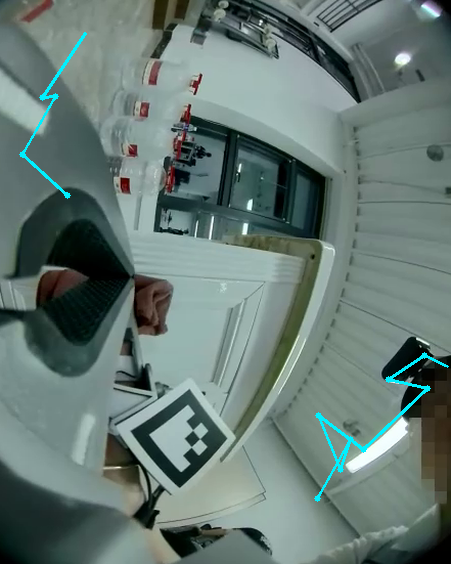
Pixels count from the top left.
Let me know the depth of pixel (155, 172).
0.773 m
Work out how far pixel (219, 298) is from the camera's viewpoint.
0.242 m
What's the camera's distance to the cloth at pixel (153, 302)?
0.161 m
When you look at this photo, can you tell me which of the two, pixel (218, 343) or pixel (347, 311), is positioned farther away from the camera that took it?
Pixel (347, 311)
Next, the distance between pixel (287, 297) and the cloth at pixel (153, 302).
0.249 m
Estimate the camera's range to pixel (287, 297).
0.302 m
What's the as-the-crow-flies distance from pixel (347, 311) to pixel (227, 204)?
2.144 m
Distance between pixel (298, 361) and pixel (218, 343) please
2.454 m
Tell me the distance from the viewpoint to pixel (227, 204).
1.445 m
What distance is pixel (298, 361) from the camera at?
2.152 m
